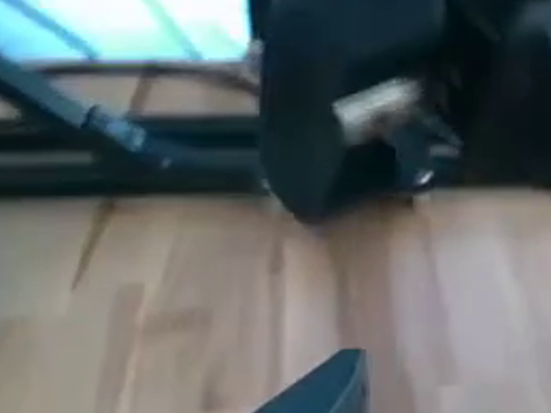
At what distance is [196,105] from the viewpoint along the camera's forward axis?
60.5 cm

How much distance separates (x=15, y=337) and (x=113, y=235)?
0.300ft

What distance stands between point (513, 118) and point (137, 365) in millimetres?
307

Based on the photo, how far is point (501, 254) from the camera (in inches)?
17.86

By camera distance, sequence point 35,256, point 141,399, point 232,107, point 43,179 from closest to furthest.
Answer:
1. point 141,399
2. point 35,256
3. point 43,179
4. point 232,107

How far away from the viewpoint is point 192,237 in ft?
1.615

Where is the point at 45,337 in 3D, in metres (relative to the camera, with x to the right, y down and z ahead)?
(-0.130, 0.077, 0.440)

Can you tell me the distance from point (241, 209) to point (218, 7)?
30.3 centimetres

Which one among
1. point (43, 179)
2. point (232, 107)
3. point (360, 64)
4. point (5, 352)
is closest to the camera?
point (360, 64)

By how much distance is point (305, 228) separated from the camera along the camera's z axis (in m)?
0.495

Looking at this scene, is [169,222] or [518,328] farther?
[169,222]

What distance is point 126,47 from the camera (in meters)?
0.681

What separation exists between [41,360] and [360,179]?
0.314 meters

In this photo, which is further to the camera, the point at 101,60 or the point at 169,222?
the point at 101,60

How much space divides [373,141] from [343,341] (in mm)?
268

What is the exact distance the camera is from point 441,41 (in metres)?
0.151

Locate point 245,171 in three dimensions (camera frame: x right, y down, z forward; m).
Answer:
(-0.018, -0.024, 0.510)

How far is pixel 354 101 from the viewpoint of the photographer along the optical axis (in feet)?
0.510

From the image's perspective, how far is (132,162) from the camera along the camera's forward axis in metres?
0.508

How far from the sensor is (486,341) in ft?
1.316

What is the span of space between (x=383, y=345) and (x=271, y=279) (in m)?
0.089

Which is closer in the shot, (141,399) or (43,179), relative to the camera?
(141,399)

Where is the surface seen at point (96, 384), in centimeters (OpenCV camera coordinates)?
(-9.6, 9.9, 41.0)
